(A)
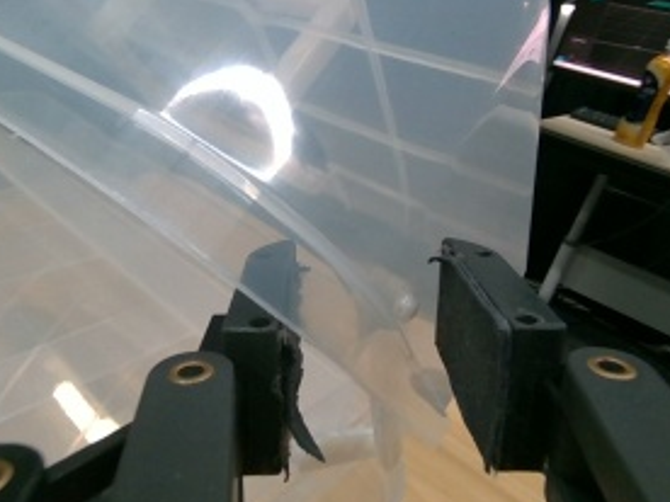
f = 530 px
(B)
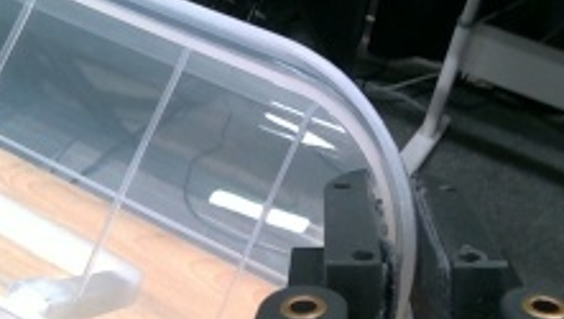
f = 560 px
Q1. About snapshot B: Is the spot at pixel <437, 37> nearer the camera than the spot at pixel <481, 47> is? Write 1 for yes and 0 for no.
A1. 0

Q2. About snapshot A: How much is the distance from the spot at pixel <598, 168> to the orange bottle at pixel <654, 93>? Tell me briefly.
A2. Best guess: 0.27 m.

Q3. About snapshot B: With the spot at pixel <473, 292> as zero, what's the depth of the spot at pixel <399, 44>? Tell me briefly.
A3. About 1.86 m.

